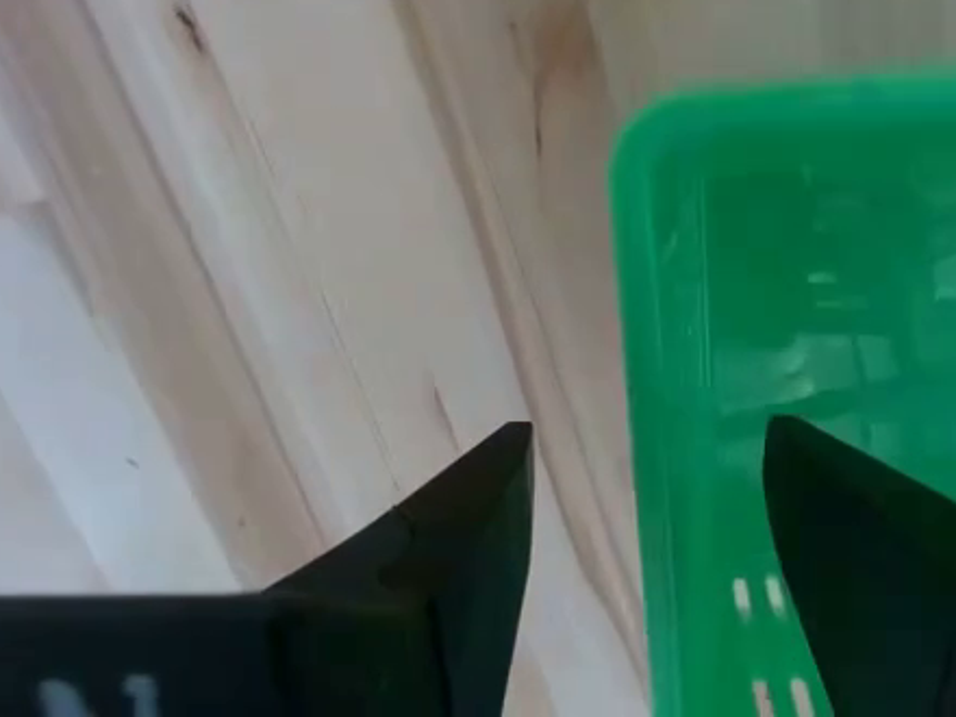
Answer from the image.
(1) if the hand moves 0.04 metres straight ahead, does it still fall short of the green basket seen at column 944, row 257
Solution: yes
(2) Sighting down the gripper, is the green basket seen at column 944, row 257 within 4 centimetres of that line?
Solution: no
